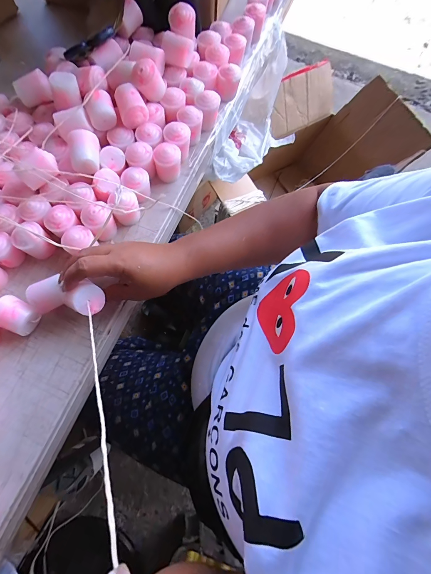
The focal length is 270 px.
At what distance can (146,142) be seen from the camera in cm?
36.4

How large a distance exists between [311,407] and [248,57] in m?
0.565

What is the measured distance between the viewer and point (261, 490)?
180mm

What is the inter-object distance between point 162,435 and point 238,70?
0.568 m

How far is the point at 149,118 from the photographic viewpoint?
1.239 feet

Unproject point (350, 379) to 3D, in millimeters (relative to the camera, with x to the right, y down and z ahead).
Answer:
(79, 55, 171)

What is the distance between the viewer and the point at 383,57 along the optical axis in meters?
1.888

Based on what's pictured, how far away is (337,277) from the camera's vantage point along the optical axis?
0.203 m

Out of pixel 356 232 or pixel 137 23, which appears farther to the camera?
pixel 137 23

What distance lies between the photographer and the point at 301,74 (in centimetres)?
72.4

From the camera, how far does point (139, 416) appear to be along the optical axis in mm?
427

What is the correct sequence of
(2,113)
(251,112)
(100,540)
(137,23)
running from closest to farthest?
(2,113)
(137,23)
(251,112)
(100,540)

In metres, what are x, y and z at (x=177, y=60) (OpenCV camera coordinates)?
(-0.059, -0.338, 0.395)

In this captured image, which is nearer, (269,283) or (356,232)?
(356,232)

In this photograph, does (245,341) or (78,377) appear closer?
(245,341)

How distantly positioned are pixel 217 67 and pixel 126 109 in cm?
17.3

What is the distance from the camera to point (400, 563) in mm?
138

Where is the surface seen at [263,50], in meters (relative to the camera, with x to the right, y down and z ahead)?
(0.087, -0.443, 0.510)

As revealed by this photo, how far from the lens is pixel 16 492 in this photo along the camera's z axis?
0.276 metres

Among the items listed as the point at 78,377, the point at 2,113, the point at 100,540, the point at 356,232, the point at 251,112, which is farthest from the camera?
the point at 100,540

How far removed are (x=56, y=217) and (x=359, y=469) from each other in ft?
1.206

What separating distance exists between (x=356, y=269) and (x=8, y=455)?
0.386 metres

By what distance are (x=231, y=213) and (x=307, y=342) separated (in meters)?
0.524
